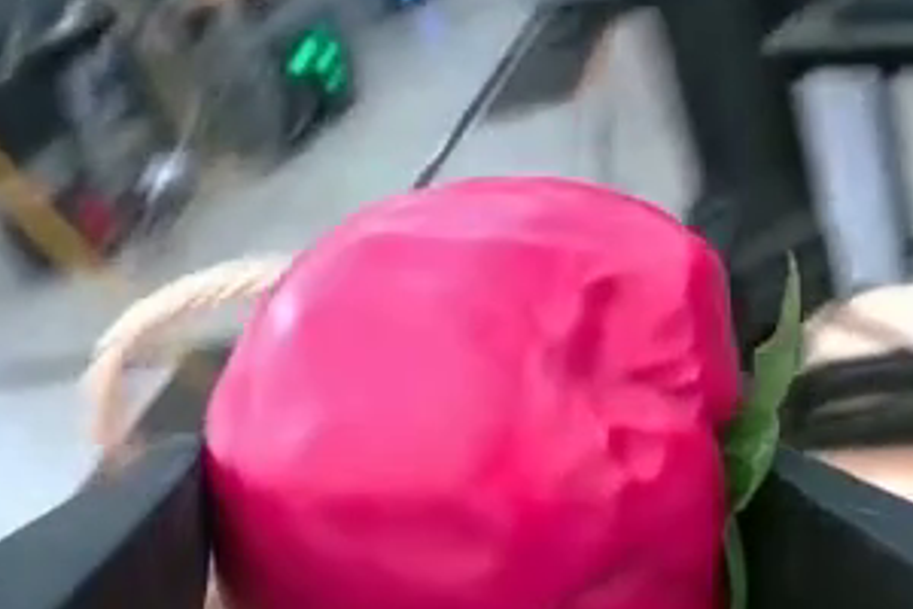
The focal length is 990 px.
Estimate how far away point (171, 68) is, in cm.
484.7
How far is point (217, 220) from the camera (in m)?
4.504
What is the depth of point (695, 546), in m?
0.092
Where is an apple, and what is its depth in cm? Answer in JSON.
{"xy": [473, 479], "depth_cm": 8.8}
